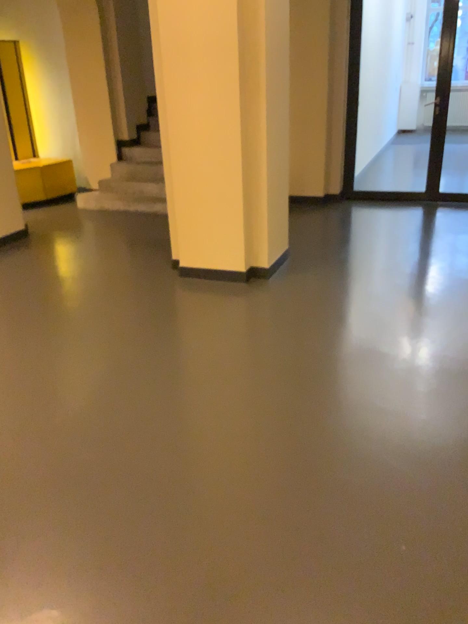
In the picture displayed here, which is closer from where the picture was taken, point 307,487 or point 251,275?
point 307,487

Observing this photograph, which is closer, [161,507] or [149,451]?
[161,507]

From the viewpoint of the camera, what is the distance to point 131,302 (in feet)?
11.9

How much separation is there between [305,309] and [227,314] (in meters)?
0.50

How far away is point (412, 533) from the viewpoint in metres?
1.71

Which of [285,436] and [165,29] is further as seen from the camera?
[165,29]

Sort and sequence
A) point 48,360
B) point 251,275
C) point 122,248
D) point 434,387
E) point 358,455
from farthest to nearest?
point 122,248 → point 251,275 → point 48,360 → point 434,387 → point 358,455

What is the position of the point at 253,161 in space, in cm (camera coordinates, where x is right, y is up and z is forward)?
(14, 99, 362)

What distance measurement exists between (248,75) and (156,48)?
0.63m

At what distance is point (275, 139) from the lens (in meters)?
3.76

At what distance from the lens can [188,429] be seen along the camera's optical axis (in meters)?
2.27

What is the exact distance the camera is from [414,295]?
3.50 m

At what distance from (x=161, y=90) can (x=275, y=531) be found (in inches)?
114

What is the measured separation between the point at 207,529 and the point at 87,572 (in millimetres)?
392

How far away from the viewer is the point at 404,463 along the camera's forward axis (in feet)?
6.62

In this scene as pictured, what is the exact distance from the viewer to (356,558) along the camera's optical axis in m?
1.62

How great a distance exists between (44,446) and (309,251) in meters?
2.90

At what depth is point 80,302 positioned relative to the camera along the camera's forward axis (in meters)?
3.65

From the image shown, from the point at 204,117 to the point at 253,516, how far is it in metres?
2.62

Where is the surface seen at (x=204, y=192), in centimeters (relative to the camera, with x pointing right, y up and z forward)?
(-20, 79, 370)

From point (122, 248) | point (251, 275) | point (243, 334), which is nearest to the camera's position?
point (243, 334)

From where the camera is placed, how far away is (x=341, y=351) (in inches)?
112

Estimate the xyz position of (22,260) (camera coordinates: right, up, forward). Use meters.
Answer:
(-1.86, 0.39, 4.65)
